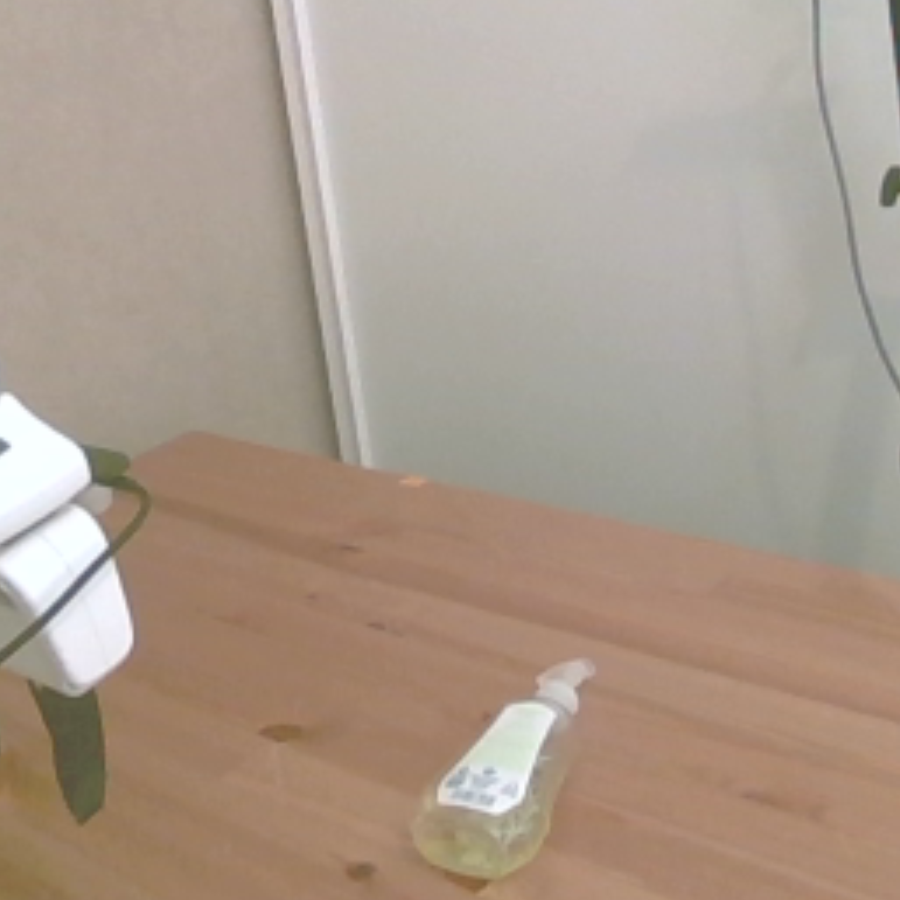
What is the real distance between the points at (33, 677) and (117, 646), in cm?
5.5
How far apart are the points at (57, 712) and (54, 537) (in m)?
0.101
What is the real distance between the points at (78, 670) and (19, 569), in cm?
5.5
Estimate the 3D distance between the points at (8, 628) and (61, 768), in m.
0.087
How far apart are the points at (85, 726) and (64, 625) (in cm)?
9.4
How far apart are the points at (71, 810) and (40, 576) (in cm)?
15.5
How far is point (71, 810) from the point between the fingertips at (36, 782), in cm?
4.8
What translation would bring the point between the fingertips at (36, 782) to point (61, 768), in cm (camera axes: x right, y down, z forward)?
2.5, -2.5, -5.0
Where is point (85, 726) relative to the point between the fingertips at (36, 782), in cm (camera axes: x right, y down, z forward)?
3.6, -4.5, -4.9
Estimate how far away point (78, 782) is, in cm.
66.6
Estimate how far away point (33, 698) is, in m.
0.648
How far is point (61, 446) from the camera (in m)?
0.615
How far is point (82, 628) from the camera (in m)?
0.600
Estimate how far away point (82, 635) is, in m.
0.600
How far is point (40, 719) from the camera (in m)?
0.652
